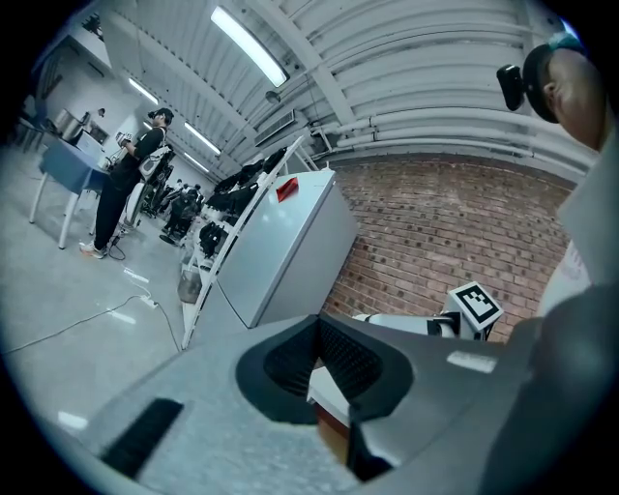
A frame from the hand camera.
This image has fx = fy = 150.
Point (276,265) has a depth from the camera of 61.5 centimetres.
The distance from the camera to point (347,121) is 144.2 centimetres.
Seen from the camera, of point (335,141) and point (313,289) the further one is point (335,141).
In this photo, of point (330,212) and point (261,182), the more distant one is point (261,182).
